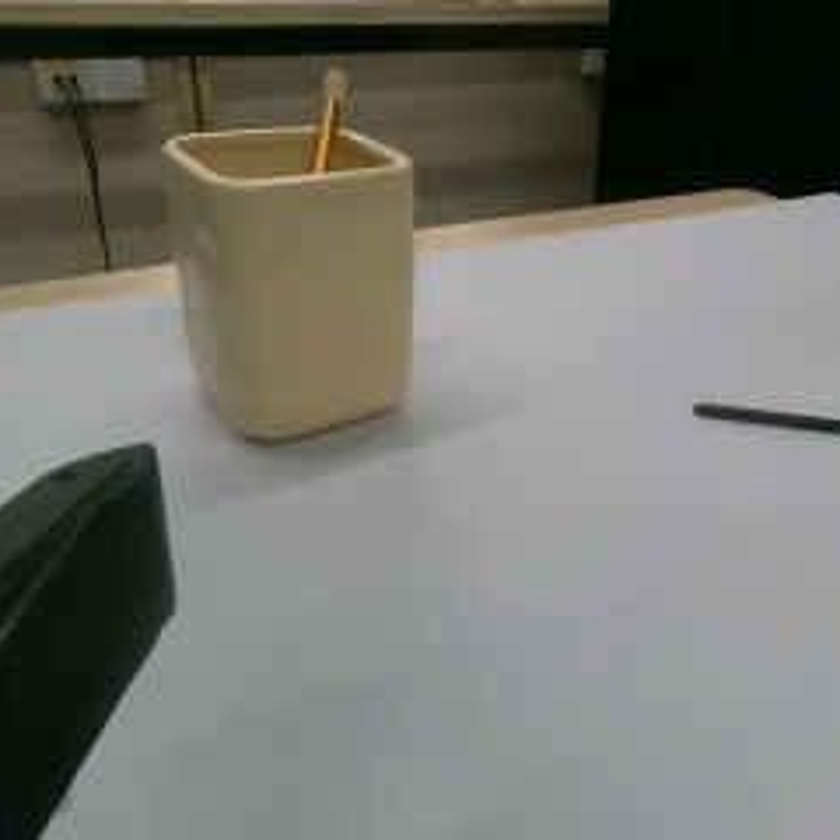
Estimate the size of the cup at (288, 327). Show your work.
Physical span ≈ 13.7 cm
Opposite edges: (288, 127), (288, 439)
Span in the image = 439 - 127 = 312 px
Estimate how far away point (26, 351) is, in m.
0.38
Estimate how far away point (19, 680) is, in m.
0.06
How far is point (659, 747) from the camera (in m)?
0.21
